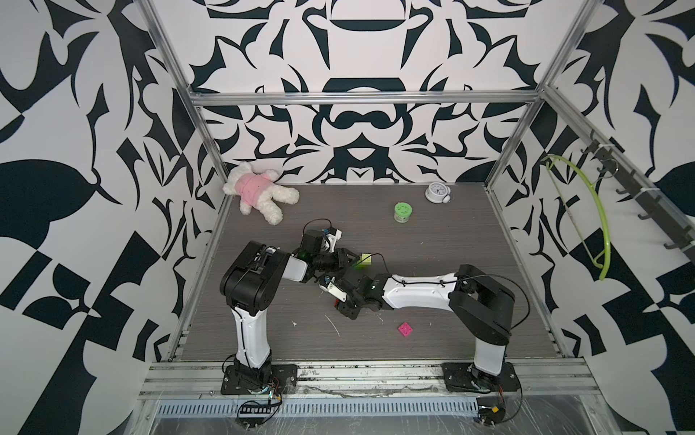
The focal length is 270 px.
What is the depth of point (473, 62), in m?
0.88
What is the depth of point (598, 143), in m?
0.70
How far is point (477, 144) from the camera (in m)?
1.13
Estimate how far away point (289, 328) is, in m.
0.85
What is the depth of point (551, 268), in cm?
90.6
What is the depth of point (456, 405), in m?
0.72
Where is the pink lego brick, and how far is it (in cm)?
(405, 329), 82.1 cm
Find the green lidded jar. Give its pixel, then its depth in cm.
(403, 210), 108.0 cm
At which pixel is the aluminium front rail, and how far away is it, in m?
(162, 380), 0.765 m
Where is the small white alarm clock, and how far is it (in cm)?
(438, 192), 115.6 cm
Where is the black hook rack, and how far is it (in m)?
(603, 153), 0.695 m
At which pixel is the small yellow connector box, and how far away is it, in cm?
(489, 410), 71.8 cm
